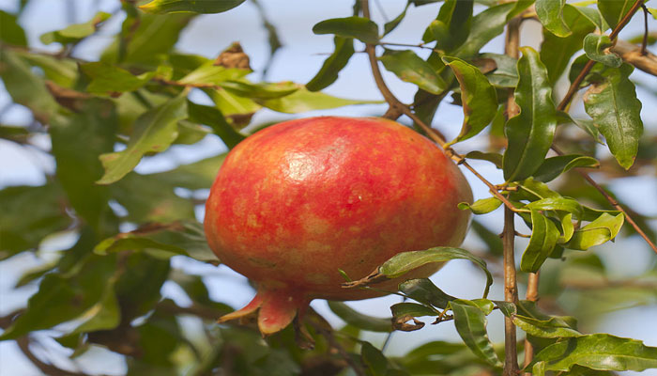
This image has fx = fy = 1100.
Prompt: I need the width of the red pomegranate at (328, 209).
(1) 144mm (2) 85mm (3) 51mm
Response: 2

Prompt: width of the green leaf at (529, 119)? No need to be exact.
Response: 15mm

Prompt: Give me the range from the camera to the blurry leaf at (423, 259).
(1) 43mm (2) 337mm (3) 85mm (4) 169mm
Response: 2

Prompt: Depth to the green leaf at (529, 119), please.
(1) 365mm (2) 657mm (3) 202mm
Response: 1

